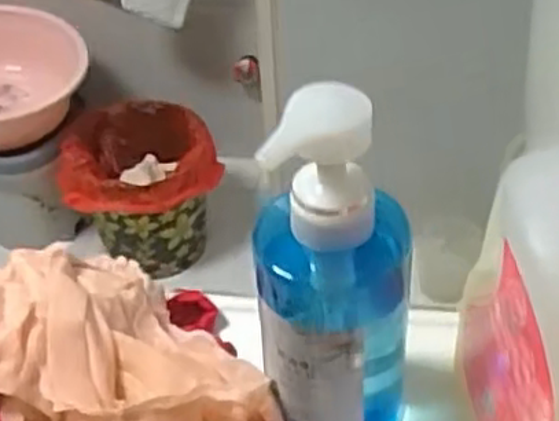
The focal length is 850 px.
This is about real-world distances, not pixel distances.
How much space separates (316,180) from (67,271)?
0.496 feet

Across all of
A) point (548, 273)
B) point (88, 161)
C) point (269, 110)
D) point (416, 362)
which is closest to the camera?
point (548, 273)

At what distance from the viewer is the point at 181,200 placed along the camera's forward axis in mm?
1610

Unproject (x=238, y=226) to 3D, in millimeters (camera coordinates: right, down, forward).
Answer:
(-91, 34, 1968)

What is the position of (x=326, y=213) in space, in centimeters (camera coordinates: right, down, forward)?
(1.9, 0.1, 34.2)

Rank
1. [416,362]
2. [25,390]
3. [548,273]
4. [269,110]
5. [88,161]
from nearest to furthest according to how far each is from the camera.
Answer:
1. [548,273]
2. [25,390]
3. [416,362]
4. [88,161]
5. [269,110]

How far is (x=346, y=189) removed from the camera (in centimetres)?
34.7

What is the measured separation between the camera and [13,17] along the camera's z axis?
5.734 feet

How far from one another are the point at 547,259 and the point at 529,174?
3.8 cm

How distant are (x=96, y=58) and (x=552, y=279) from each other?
5.746ft

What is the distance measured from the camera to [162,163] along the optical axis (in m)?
1.706

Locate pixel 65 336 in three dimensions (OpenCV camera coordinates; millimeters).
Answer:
(-96, 56, 407)

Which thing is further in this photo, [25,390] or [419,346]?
[419,346]

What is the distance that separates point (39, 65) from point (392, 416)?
1.507 m

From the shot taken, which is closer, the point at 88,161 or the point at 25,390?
the point at 25,390

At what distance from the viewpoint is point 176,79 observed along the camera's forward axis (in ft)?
6.458

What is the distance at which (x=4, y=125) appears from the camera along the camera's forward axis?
5.418 feet

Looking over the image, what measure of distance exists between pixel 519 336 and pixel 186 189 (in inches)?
51.78

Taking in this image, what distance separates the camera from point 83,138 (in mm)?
1693

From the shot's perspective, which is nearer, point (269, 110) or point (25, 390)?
point (25, 390)

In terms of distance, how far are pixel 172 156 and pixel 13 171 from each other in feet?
0.968

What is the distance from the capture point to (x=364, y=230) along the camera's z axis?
34.8cm

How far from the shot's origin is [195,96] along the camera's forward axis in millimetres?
1990
